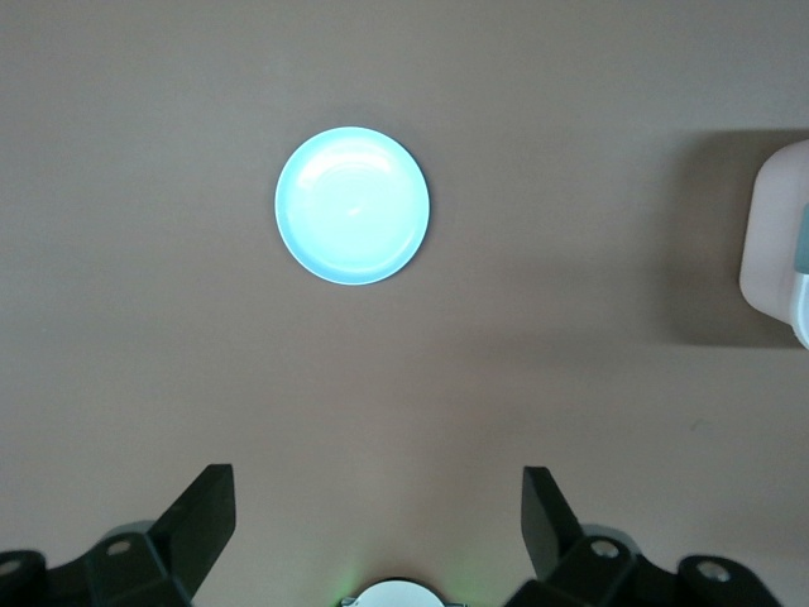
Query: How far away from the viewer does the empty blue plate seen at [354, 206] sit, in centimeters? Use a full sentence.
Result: The camera sees the empty blue plate seen at [354, 206] at a depth of 59.3 cm.
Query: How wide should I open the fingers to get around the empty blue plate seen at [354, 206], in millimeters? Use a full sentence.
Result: The real width of the empty blue plate seen at [354, 206] is roughly 187 mm.
